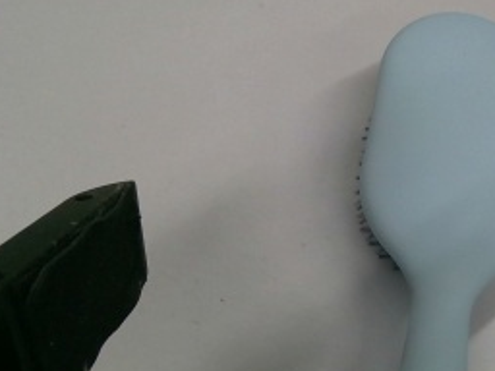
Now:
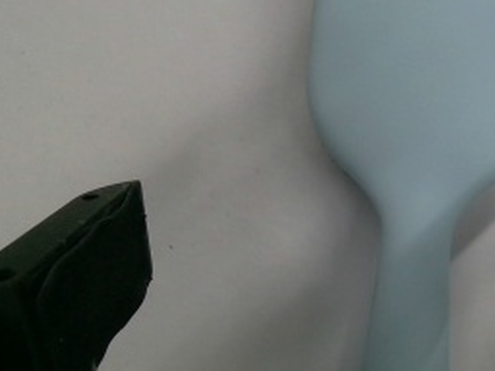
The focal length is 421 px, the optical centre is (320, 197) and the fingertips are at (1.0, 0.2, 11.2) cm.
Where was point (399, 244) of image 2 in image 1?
[427, 311]
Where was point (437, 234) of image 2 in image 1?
[461, 307]
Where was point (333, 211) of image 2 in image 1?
[367, 288]
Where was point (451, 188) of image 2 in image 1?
[472, 270]
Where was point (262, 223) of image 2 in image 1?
[303, 289]
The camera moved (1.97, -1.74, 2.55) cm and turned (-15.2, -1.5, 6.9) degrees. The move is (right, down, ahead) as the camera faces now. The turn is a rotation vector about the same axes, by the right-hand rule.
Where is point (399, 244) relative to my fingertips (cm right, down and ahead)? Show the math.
Match in image 1: (427, 311)
Lens distortion: small
Corrected for the turn = (427, 311) rotated by (15.2, 1.5, -6.9) degrees = (441, 183)
Shift in y = 183 - 244 = -61 px
Pixels from centre = 183 - 197 = -14 px
Depth = (focal length * move down - pixels from centre * move ahead) / shift = (421 * (-1.74) - (-14) * 2.55) / (-61) = (-732.54 - (-35.7)) / (-61) = -696.84 / (-61) = 11.4 cm
Right of the camera = (x - centre x) * depth / focal length = (399 - 320) * 11.4 / 421 = 2.1 cm
Down from the camera = (y - centre y) * depth / focal length = (244 - 197) * 11.4 / 421 = 1.3 cm
From the fingertips = (right, down, depth) - fingertips = (2.1, 1.3, 11.4) - (1.0, 0.2, 11.2) = (1.1, 1.1, 0.2) cm
Would the fingertips close on that exact spot? maybe
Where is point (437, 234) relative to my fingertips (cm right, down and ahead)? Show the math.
Match in image 1: (461, 307)
Lens distortion: small
Corrected for the turn = (461, 307) rotated by (15.2, 1.5, -6.9) degrees = (475, 176)
Shift in y = 176 - 234 = -58 px
Pixels from centre = 176 - 197 = -21 px
Depth = (focal length * move down - pixels from centre * move ahead) / shift = (421 * (-1.74) - (-21) * 2.55) / (-58) = (-732.54 - (-53.55)) / (-58) = -678.99 / (-58) = 11.7 cm
Right of the camera = (x - centre x) * depth / focal length = (437 - 320) * 11.7 / 421 = 3.3 cm
Down from the camera = (y - centre y) * depth / focal length = (234 - 197) * 11.7 / 421 = 1.0 cm
From the fingertips = (right, down, depth) - fingertips = (3.3, 1.0, 11.7) - (1.0, 0.2, 11.2) = (2.3, 0.8, 0.5) cm
Would the fingertips close on that exact spot? maybe
